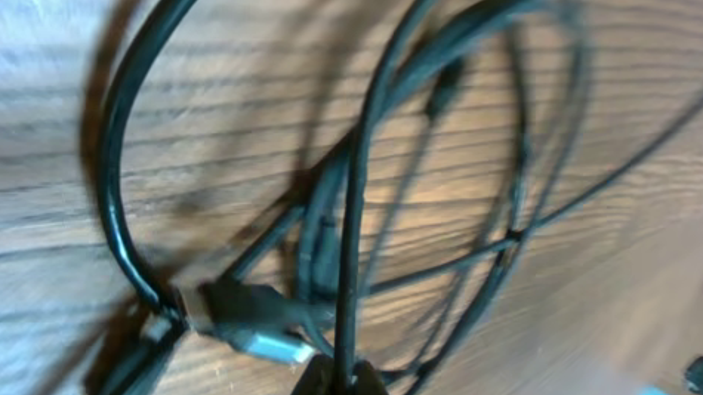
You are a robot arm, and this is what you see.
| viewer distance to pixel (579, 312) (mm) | 372 |
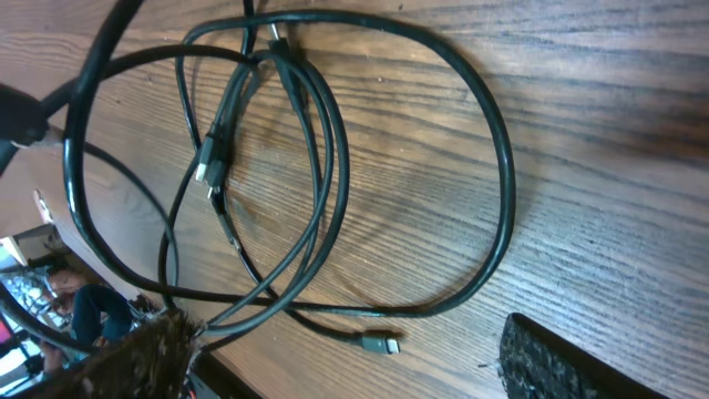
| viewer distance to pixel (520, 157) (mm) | 129 |
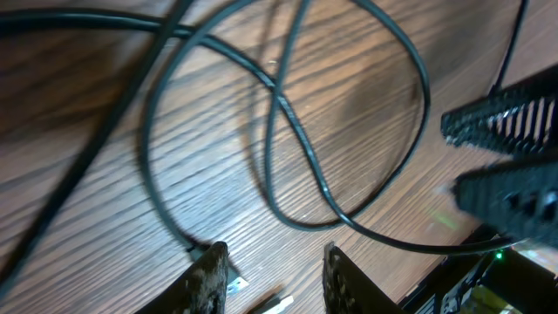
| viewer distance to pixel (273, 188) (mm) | 155 |
